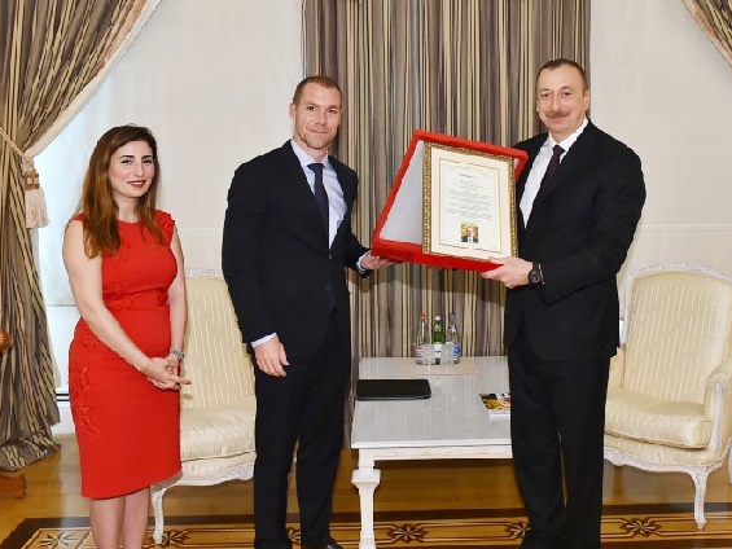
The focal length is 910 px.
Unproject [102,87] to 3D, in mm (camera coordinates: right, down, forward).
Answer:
(-1461, -1040, 5098)

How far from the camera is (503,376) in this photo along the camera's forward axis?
14.9 ft

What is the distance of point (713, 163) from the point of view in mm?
5278

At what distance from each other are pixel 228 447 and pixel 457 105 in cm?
225

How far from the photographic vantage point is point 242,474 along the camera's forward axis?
4.03m

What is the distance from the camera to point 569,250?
3.14m

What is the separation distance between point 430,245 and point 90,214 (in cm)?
114

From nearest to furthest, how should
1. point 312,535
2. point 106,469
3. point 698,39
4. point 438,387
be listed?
point 106,469 < point 312,535 < point 438,387 < point 698,39

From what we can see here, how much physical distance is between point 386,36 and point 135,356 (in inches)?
104

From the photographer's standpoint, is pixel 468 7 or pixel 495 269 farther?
pixel 468 7

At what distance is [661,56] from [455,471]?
264cm

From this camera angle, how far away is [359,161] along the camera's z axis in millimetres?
4994

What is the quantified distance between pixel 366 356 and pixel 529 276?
7.18 feet

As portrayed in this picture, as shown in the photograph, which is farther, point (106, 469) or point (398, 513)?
point (398, 513)

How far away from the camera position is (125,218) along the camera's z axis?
3.06 m

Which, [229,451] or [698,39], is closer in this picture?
[229,451]

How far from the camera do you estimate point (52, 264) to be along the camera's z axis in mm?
5215

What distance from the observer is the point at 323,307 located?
3.31 m

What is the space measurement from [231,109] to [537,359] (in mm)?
2642

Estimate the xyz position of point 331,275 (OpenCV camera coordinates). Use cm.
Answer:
(-13, 0, 335)

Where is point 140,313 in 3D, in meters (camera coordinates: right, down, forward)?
(-0.75, 0.13, 3.05)

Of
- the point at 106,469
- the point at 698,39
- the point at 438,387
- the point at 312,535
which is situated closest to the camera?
the point at 106,469

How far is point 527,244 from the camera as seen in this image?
10.6 feet
